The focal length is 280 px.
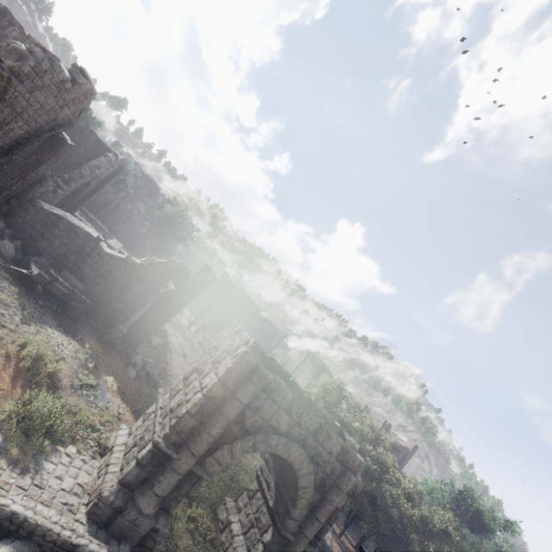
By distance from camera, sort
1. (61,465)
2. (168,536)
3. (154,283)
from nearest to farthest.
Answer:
(61,465)
(168,536)
(154,283)

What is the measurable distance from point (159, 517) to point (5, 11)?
21691 millimetres

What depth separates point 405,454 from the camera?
40.3m

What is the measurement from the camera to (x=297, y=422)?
30.8ft

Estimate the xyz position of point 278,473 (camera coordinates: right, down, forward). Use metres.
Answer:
(0.09, 7.87, 11.02)

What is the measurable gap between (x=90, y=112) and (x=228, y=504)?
5161 cm

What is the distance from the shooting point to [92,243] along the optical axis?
15.6 meters

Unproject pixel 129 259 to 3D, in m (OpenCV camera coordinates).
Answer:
(-8.69, -1.00, 16.41)

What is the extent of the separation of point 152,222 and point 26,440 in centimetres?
4309

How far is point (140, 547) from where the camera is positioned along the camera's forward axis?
25.2 feet

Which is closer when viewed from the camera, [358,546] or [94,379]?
[94,379]

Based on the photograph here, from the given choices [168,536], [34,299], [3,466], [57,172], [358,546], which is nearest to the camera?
[3,466]

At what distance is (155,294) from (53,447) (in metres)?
10.3

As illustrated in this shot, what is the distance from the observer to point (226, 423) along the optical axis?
8258 mm

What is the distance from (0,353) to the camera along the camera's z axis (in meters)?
8.48

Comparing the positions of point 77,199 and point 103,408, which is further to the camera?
point 77,199

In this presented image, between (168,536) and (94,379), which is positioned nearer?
(168,536)

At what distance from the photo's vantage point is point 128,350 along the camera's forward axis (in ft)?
53.8

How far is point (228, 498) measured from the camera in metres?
11.7

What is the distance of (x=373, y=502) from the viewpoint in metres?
26.3

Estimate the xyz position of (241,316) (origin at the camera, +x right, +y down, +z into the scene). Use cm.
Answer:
(-768, 901, 6069)

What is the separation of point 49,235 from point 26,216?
52.1 inches

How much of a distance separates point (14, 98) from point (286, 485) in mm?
15886
